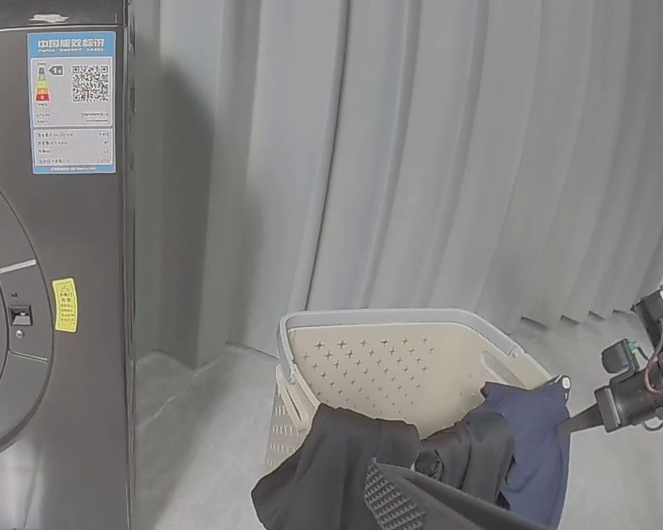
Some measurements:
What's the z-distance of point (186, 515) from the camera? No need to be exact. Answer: 25 inches
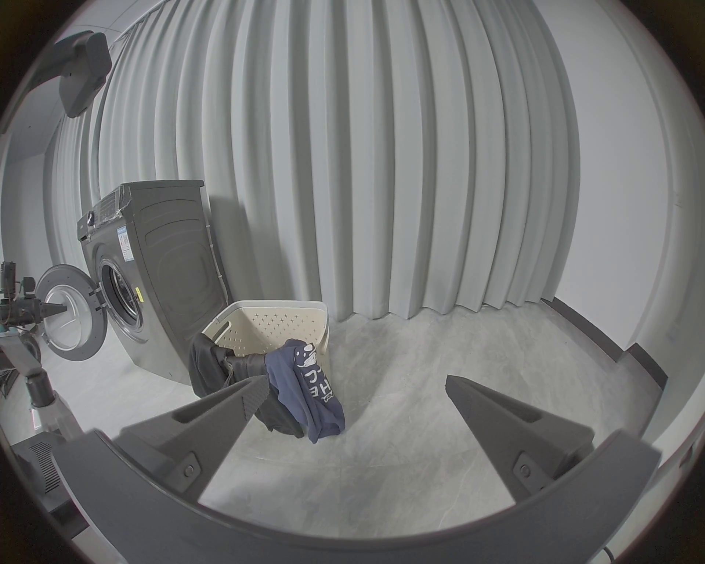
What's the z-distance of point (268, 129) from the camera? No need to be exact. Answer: 29 inches
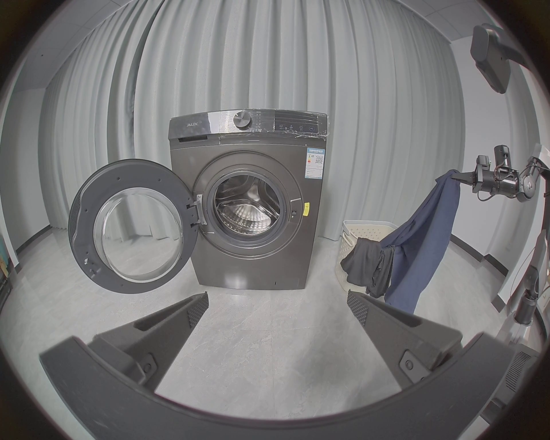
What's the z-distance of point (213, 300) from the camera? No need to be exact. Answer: 27 inches
